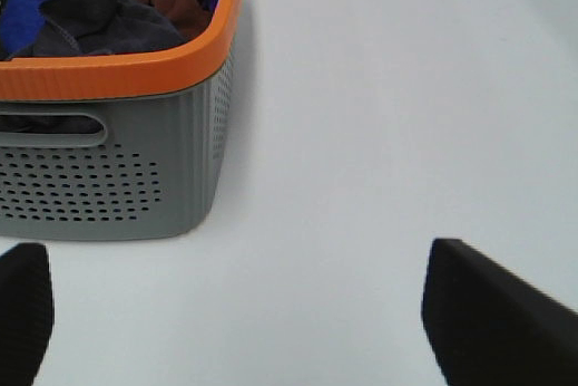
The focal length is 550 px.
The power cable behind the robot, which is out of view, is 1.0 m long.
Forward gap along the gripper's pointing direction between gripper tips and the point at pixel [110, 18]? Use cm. Approx. 41.3 cm.
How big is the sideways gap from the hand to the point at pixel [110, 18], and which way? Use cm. Left: 11.1 cm.
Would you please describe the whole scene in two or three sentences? A grey plastic basket with small holes and an orange rim stands at the upper left, partly out of view, with dark grey, blue and brown fabric inside. The rest of the pale surface is mostly empty. Two dark gripper fingers show at the lower left and lower right edges.
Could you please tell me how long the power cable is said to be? 1.0 m
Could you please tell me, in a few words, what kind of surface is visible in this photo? A plain, pale, smooth surface
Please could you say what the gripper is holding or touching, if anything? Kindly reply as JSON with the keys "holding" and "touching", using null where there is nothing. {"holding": null, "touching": null}
